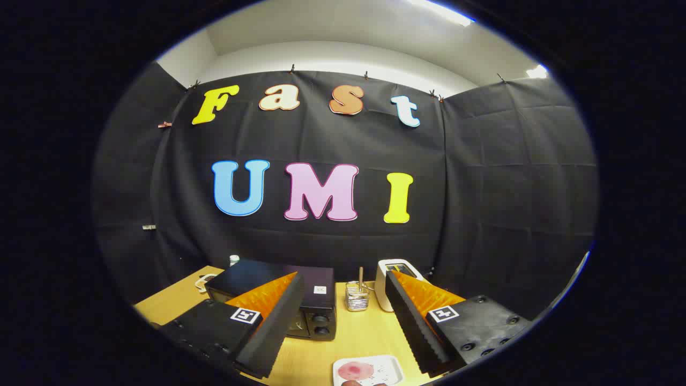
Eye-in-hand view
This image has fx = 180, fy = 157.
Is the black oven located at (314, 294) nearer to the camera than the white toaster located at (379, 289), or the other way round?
The black oven
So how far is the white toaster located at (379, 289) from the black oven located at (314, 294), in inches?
About 12.8 inches
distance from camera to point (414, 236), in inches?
About 38.0 inches
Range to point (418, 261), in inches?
About 38.3 inches
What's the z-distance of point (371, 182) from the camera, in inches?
About 36.1 inches
